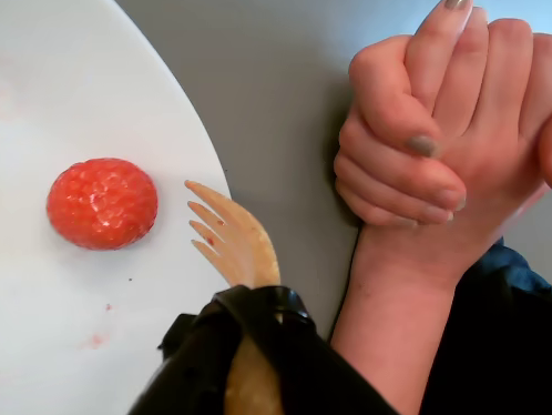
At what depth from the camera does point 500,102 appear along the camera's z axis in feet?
0.80

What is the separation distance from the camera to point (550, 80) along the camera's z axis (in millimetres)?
236

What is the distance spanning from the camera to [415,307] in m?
0.31

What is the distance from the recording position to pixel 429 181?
0.806 ft

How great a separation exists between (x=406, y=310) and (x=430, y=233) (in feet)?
0.12

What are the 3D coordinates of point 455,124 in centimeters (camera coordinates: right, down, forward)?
(6.1, -2.8, 24.6)

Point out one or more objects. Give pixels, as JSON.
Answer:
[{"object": "fork", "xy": [233, 242]}, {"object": "plate", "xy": [17, 363]}]

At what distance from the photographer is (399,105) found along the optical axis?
237 mm

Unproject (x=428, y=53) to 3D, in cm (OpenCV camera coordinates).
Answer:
(5.1, -5.2, 24.0)

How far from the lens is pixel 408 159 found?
0.25 m

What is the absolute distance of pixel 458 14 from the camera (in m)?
0.24

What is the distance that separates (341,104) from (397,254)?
7.0 centimetres

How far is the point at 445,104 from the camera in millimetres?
245
